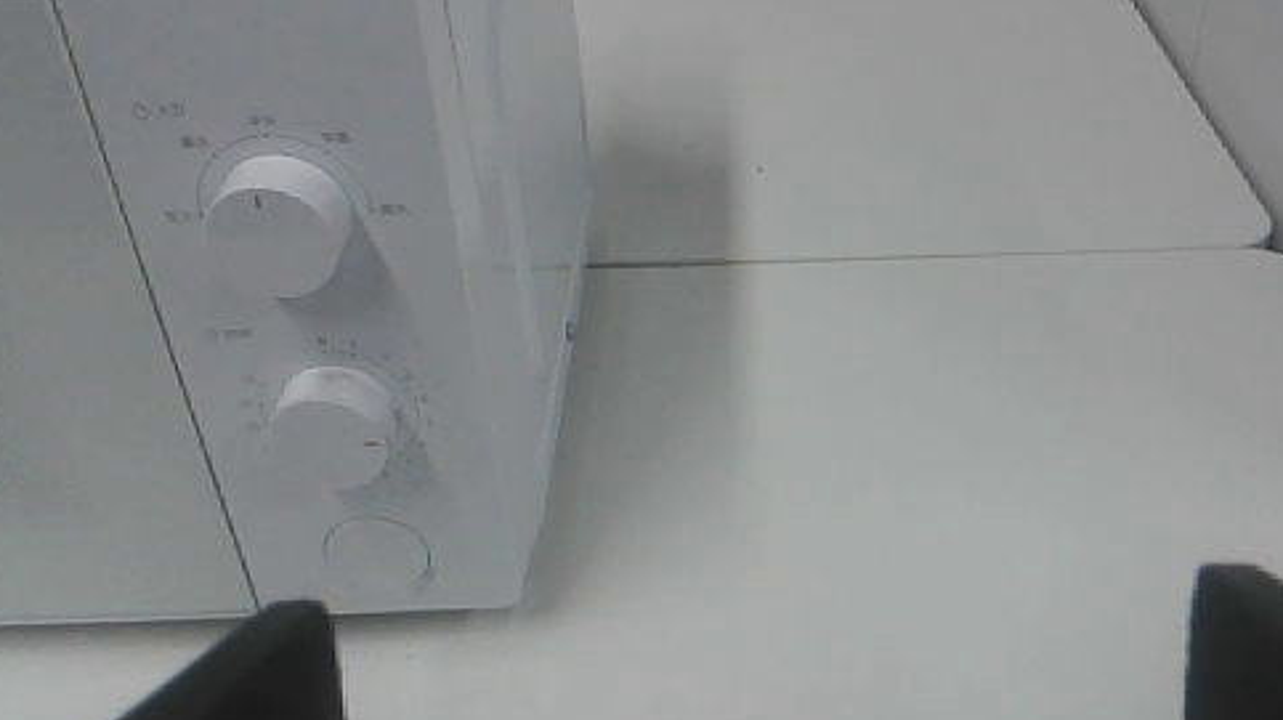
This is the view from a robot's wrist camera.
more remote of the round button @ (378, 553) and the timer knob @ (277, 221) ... The round button
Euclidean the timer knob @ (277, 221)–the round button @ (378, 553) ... 14.2 centimetres
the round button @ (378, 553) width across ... 3.5 centimetres
